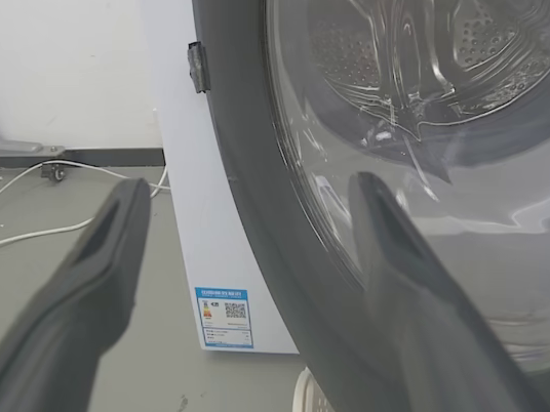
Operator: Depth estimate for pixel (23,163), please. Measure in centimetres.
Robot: roughly 125.5 centimetres
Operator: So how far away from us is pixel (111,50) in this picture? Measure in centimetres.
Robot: roughly 109.7 centimetres
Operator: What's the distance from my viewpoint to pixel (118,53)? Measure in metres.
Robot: roughly 1.101 metres
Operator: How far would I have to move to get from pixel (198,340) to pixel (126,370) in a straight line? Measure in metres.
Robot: roughly 0.109 metres
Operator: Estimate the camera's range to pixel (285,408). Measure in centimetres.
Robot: roughly 67.0 centimetres
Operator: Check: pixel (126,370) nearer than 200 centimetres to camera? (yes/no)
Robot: yes
